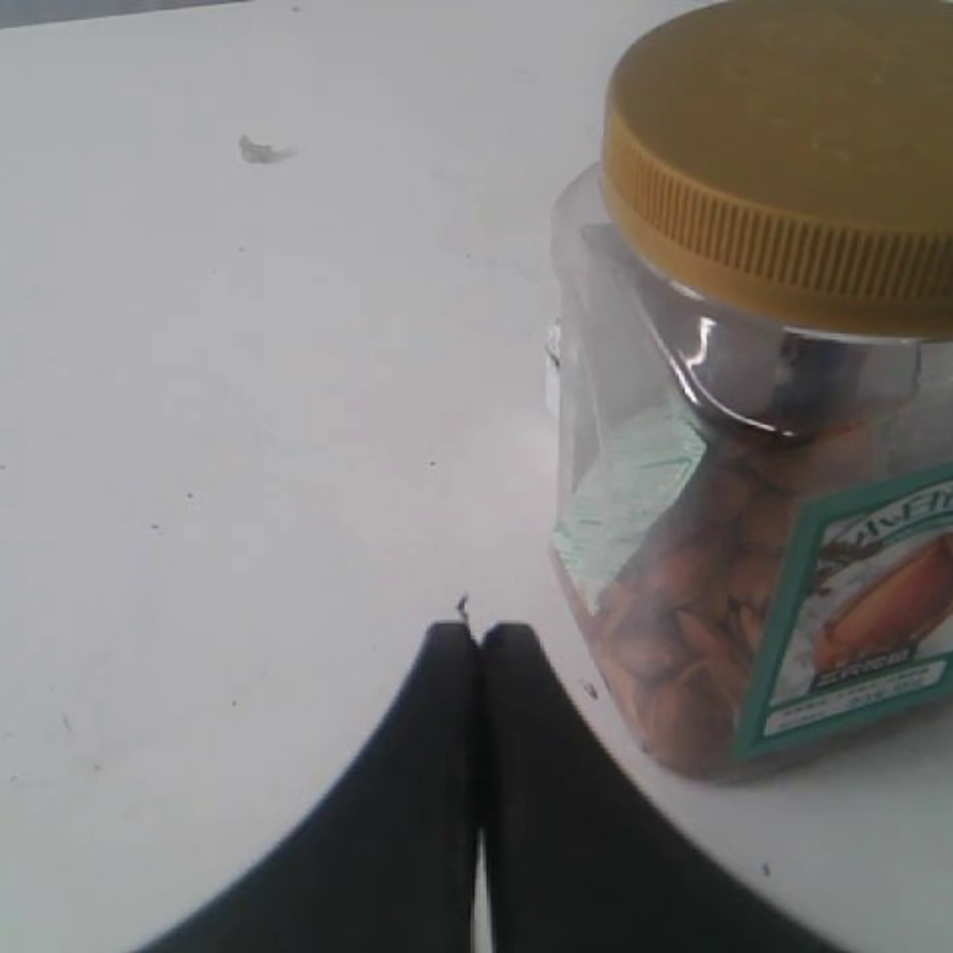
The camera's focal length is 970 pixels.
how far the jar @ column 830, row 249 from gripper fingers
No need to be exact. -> 3 inches
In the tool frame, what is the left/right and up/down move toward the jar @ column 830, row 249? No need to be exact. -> 2 inches to the right, 2 inches up
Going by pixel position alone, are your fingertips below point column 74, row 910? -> no
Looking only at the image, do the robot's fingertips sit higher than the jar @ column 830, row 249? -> no
